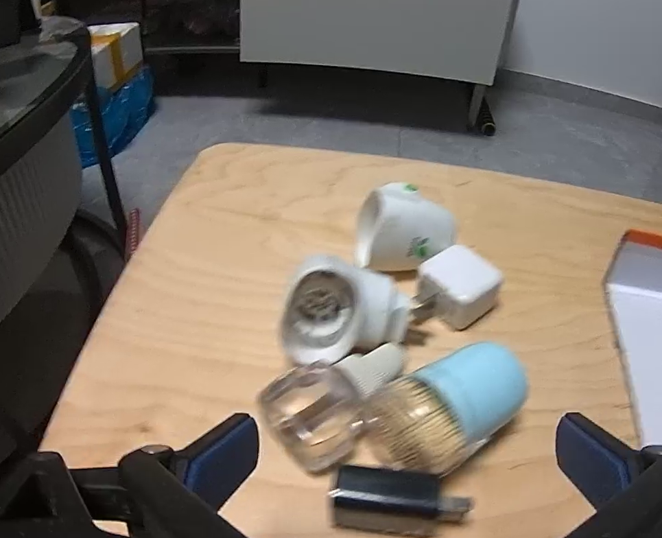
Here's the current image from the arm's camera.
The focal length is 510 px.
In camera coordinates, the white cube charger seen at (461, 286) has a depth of 11.4 inches.
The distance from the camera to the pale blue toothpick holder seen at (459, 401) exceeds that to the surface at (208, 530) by 5.6 inches.
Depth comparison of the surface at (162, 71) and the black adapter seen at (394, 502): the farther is the surface at (162, 71).
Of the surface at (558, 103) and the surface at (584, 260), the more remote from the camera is the surface at (558, 103).
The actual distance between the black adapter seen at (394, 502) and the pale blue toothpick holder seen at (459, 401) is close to 2.1 inches.
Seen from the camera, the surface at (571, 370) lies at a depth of 10.9 inches.
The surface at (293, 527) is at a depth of 8.3 inches.
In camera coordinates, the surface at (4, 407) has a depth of 23.1 inches.
